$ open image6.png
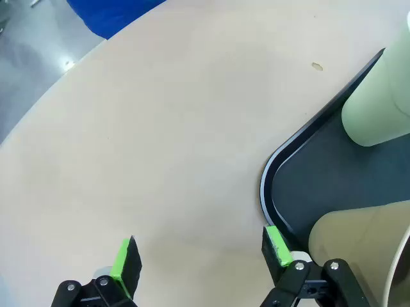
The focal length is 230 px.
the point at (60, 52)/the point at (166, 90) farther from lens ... point at (60, 52)
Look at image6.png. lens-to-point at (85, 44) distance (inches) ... 57.8
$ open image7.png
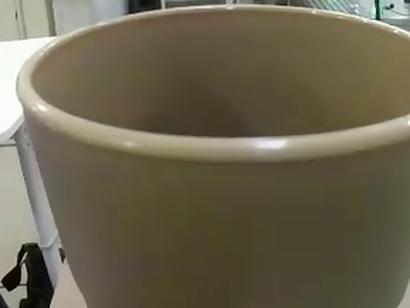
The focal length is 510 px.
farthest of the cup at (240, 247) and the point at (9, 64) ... point at (9, 64)
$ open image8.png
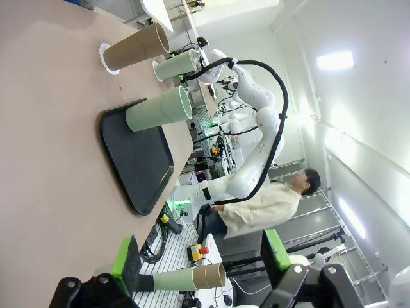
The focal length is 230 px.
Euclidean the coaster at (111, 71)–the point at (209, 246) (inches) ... 42.8
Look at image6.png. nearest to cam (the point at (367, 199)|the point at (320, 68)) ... point at (367, 199)
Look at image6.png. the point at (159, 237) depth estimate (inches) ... 9.5
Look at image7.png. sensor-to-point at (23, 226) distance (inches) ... 83.1
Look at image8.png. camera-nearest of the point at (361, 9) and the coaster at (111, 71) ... coaster at (111, 71)
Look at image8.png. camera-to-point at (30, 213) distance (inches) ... 9.6
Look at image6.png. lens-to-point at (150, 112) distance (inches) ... 10.6
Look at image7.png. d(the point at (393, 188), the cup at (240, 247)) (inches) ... 0.8
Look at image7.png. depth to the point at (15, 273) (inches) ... 54.0
